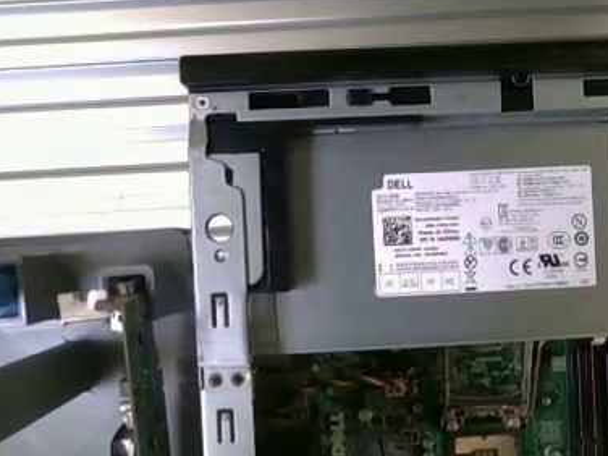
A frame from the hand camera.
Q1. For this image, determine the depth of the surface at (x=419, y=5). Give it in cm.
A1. 37.7 cm

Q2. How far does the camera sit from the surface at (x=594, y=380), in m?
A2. 0.352 m

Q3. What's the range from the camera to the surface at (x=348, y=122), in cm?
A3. 21.7 cm

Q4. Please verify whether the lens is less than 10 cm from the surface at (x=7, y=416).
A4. no

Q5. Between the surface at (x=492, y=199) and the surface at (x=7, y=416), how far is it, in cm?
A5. 21.8 cm

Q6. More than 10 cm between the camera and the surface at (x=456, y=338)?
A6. yes

